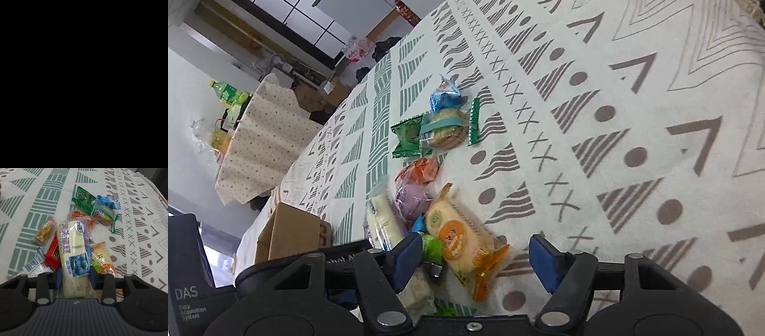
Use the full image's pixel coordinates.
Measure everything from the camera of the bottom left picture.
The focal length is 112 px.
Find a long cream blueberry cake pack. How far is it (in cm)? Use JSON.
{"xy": [72, 249], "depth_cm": 14.5}
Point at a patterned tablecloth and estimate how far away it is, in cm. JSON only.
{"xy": [144, 231], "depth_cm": 27.3}
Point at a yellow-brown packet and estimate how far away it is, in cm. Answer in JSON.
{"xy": [45, 232], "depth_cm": 17.5}
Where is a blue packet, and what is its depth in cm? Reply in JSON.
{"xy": [107, 200], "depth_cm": 25.3}
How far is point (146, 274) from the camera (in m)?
0.217
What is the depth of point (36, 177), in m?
0.265
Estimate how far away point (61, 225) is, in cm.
15.9
